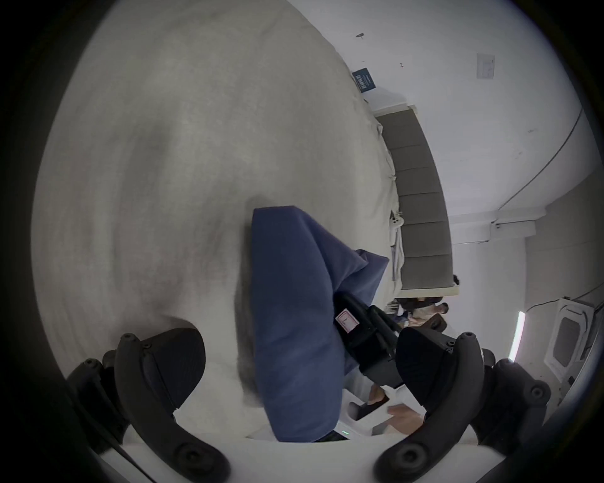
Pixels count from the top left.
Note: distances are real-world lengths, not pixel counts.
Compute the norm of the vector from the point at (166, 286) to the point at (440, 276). about 971mm
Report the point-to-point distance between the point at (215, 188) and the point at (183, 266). about 48mm
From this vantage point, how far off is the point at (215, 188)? about 93mm
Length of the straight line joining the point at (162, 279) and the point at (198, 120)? about 92mm
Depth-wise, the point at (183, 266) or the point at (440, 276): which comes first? the point at (183, 266)
